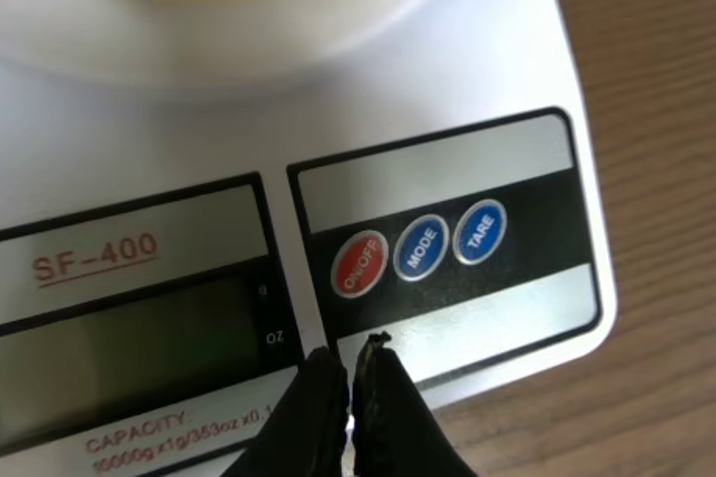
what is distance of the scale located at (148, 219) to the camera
99 millimeters.
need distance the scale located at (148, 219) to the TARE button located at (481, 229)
71 millimeters.
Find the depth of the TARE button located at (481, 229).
116 millimeters.
